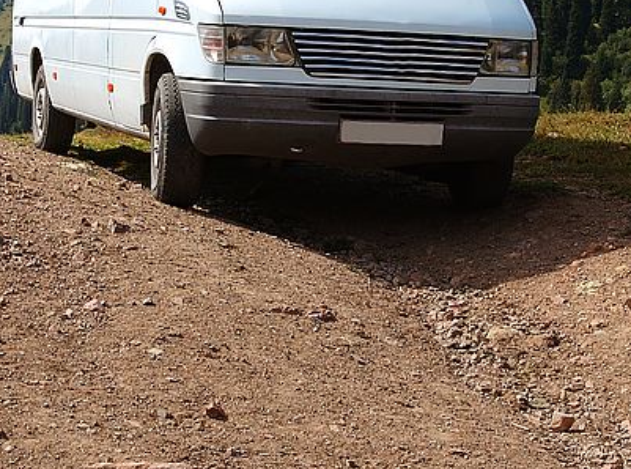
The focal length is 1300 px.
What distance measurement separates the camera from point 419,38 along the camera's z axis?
904cm

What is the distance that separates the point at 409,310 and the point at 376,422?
6.86 feet

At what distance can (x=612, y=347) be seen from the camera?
7.59 m

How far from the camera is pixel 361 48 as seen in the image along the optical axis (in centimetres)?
897

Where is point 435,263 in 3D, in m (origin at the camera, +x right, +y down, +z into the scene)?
(0.85, 0.21, 9.27)

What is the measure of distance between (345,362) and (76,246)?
2.17 meters

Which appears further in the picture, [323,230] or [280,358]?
[323,230]

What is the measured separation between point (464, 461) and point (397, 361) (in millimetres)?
1376

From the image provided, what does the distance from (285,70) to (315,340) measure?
2.48 m

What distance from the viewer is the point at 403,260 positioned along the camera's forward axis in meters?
9.35

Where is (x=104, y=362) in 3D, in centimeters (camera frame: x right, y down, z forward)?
(-105, 64, 638)

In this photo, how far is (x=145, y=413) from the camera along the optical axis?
19.2 ft

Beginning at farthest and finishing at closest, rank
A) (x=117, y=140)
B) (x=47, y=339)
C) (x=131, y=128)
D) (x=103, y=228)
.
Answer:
(x=117, y=140) → (x=131, y=128) → (x=103, y=228) → (x=47, y=339)

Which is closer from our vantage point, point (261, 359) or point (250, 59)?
point (261, 359)

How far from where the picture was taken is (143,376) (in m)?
6.24

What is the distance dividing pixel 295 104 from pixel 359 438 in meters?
3.54

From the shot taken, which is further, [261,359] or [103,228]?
[103,228]

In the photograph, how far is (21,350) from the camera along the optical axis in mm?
6450

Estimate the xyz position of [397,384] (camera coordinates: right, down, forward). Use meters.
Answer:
(0.42, 0.78, 6.74)

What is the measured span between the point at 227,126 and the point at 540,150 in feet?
15.8

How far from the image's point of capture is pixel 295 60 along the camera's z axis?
892cm

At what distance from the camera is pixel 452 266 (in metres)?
9.16

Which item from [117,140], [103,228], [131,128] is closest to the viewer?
[103,228]
